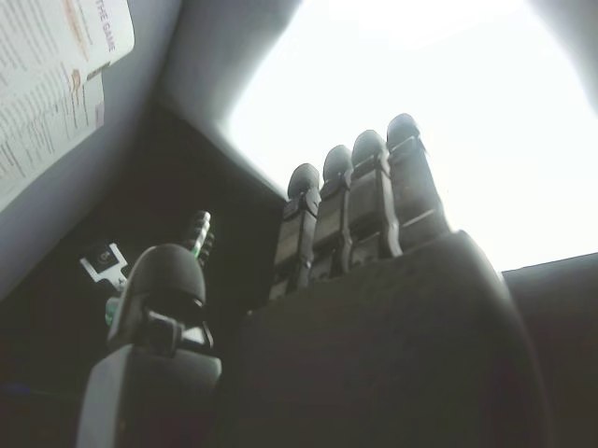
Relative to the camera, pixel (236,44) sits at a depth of 41.4 cm.
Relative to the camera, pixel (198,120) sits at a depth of 54.6 cm.
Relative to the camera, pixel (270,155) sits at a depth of 55.2 cm.
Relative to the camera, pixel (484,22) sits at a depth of 30.5 cm.
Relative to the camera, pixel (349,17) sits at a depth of 35.1 cm.
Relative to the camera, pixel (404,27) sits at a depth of 33.9 cm.
